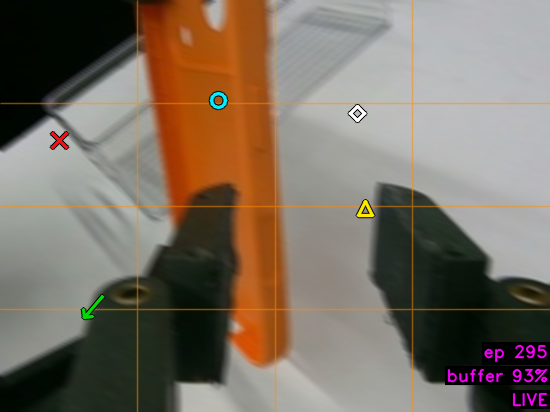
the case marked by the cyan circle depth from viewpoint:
0.161m
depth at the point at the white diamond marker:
0.308m
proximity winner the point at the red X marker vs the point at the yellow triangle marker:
the point at the yellow triangle marker
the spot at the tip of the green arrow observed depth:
0.269m
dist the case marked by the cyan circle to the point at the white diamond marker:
0.168m
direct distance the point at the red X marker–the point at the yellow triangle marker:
0.315m
